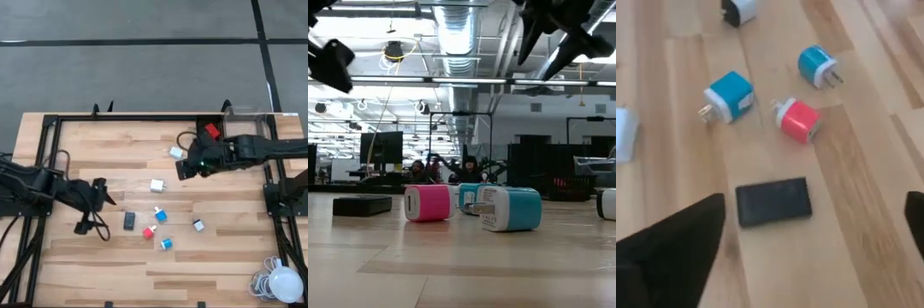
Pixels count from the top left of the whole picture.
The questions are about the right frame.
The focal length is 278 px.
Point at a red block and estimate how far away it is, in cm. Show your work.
Position in the image: (799, 120)
Endpoints: (785, 132), (804, 103)
Apparent size = √((804 − 785)² + (132 − 103)²) = 35 px
Actual size ≈ 3.4 cm
Distance = focal length × actual size ÷ apparent size = 278 × 3.4 ÷ 35 = 27.0 cm
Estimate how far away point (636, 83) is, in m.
0.310
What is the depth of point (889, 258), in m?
0.233
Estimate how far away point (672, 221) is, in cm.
7.8
